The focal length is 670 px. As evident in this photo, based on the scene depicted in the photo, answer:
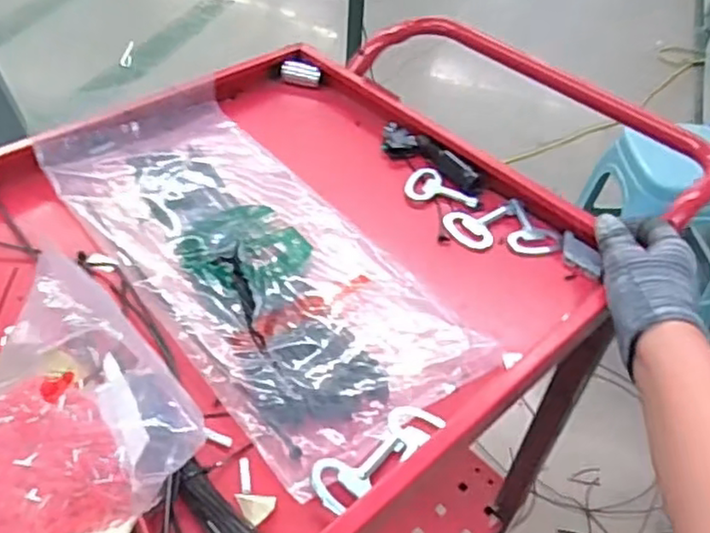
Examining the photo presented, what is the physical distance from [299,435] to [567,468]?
1.13m

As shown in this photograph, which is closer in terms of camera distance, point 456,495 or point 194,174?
point 194,174

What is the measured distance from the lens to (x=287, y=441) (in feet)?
1.28

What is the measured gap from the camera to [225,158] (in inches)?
23.12

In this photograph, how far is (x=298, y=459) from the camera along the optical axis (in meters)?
0.39

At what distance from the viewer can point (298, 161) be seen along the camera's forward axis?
0.61m

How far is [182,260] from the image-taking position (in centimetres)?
49.2

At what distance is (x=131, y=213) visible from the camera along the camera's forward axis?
0.53 metres

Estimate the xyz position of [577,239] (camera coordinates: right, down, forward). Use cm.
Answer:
(17.7, -2.2, 53.0)

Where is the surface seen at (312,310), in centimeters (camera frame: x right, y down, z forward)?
(-2.9, 3.0, 46.1)

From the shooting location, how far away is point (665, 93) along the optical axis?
2.63 metres

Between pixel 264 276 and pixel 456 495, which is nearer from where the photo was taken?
pixel 264 276

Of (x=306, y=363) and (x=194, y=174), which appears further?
(x=194, y=174)

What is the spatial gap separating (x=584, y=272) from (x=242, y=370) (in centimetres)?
27.0

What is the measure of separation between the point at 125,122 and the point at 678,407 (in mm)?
487

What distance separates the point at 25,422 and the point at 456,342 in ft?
0.85

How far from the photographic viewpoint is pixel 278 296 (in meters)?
0.47

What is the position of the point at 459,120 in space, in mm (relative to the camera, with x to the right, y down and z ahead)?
(380, -533, 2426)

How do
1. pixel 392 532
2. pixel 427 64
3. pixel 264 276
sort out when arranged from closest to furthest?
1. pixel 264 276
2. pixel 392 532
3. pixel 427 64

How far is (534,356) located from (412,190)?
0.661 feet

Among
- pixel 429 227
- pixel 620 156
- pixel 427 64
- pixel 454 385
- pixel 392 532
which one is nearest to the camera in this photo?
pixel 454 385

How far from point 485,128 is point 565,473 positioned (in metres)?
1.37

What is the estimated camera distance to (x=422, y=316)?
1.513 feet
